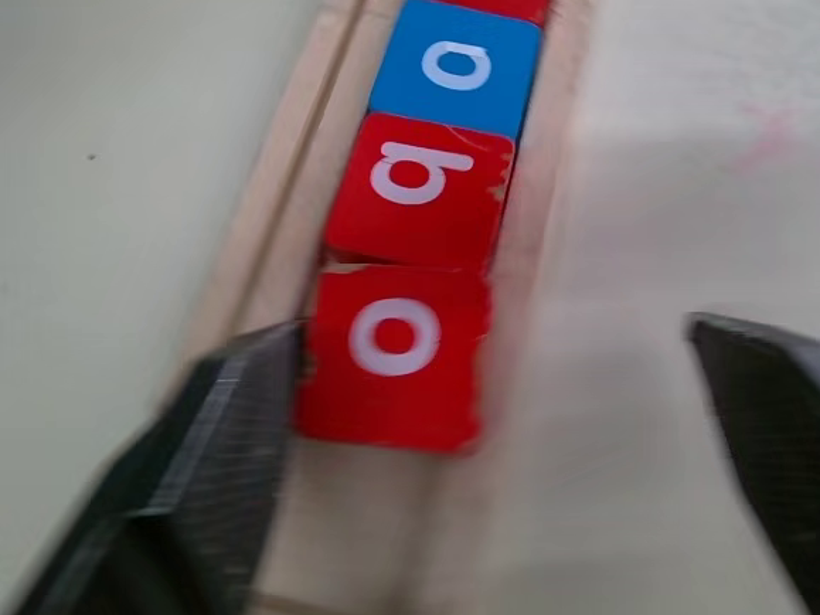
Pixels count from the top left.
Q: How far does the camera sit from the red tile at pixel [394, 332]?
A: 4.0 inches
Q: Would a 2 inches slot accommodate the red tile at pixel [394, 332] widthwise? Return a boolean.
A: true
